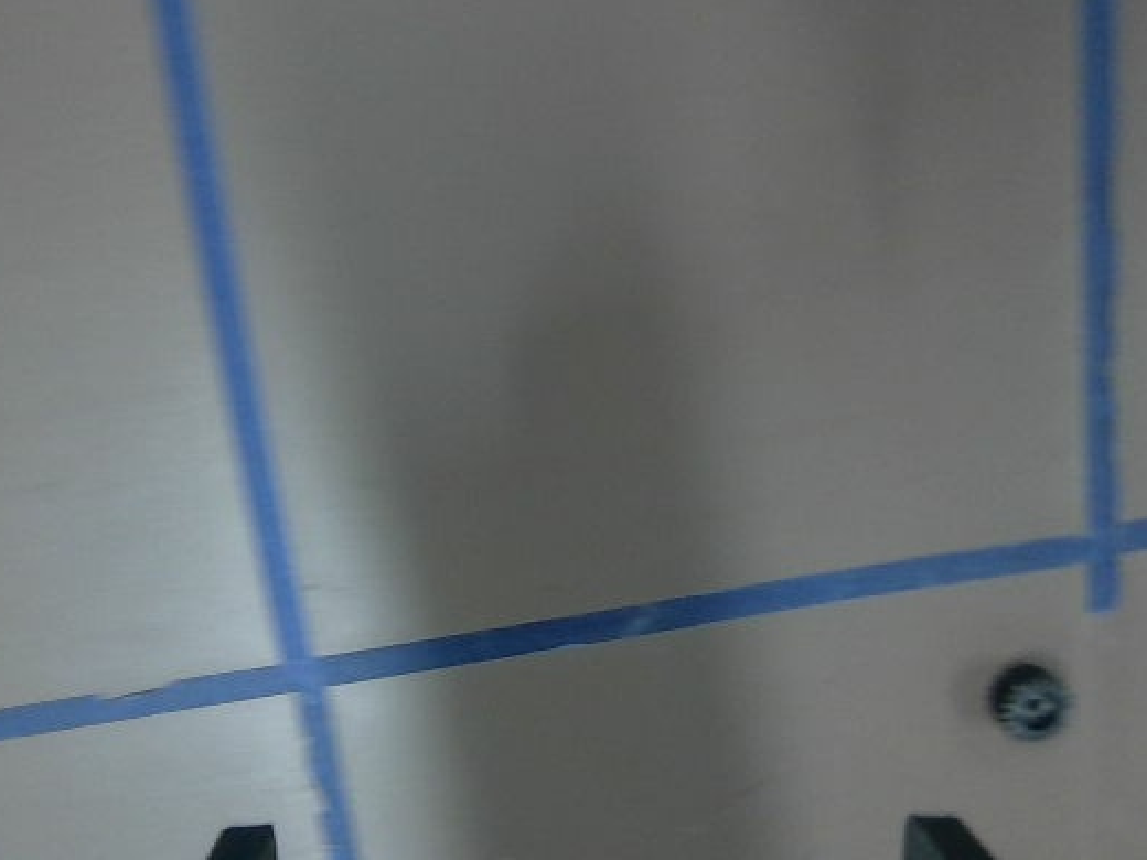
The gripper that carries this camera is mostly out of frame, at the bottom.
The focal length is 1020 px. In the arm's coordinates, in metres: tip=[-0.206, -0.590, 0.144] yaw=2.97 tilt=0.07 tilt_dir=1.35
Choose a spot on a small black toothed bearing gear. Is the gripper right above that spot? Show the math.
Small black toothed bearing gear: at (1031, 702)
Where the gripper would land: (550, 578)
Gap right in the picture ≈ 0.146 m
Gap up in the picture ≈ -0.043 m
Picture right, in the arm's axes = (cos(yaw), sin(yaw)) = (cos(2.97), sin(2.97)) = (-0.985, 0.171)
Picture up, in the arm's axes = (-sin(yaw), cos(yaw)) = (-0.171, -0.985)
Move = gap right × picture right + gap up × picture up = 0.146 × (-0.985, 0.171) + (-0.043) × (-0.171, -0.985) = (-0.136, 0.067) m
New position = tip + move = (-0.206, -0.590) + (-0.136, 0.067) = (-0.342, -0.523) m
Distance to move = √((-0.136)² + 0.067²) = 0.152 m
Lined up (within 0.02 m)? 0.152 ≥ 0.02, so no
